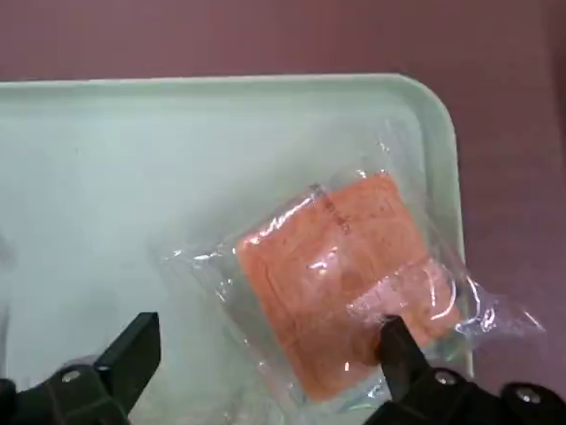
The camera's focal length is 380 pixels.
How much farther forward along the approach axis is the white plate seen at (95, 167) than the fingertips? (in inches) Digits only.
2.1
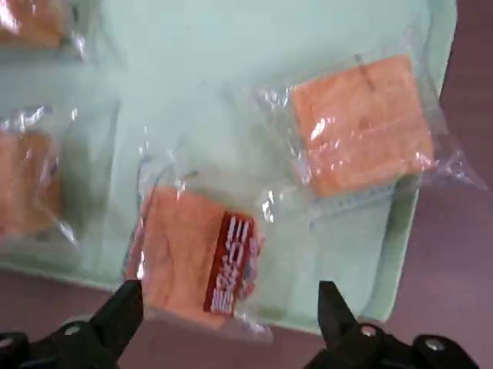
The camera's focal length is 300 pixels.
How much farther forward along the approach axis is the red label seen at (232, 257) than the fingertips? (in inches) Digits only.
0.8
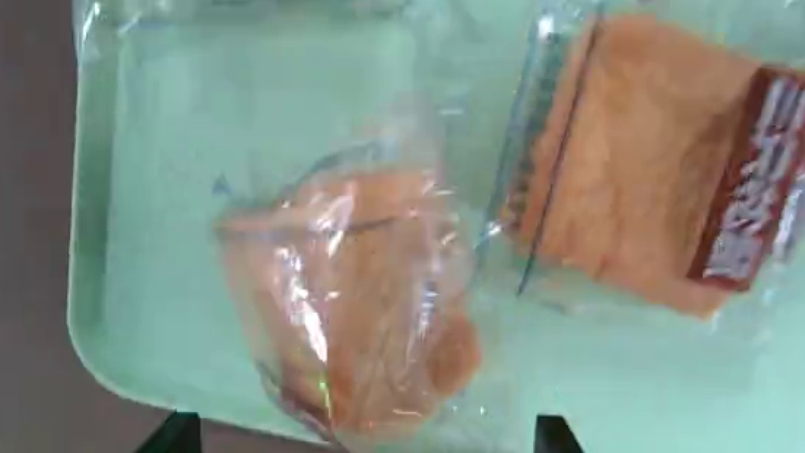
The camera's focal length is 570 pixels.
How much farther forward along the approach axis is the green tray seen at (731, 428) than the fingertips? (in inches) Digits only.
2.7
